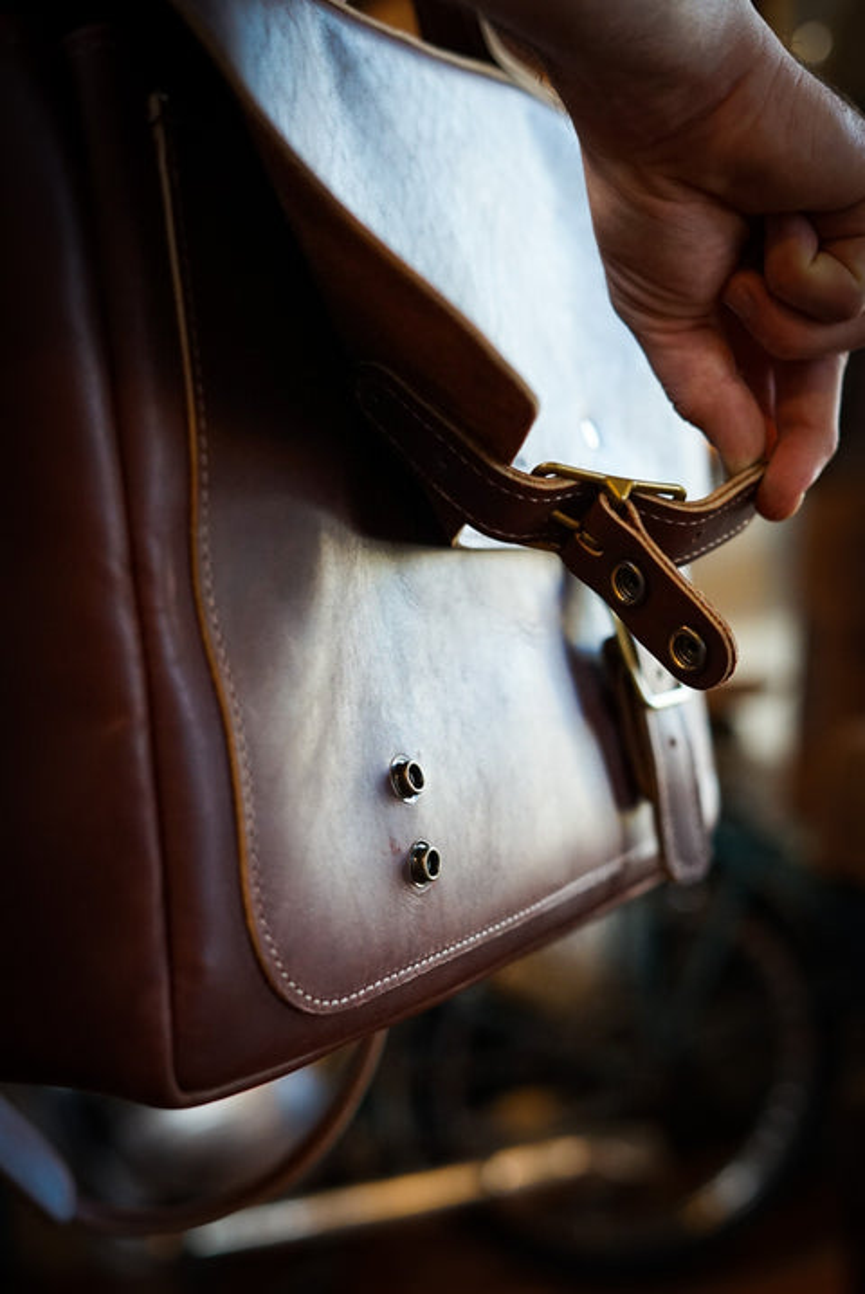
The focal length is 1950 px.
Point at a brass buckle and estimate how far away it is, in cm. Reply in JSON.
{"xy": [613, 482], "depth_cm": 52.5}
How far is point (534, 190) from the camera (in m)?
0.607
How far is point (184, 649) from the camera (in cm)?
46.2
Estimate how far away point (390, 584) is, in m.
0.520
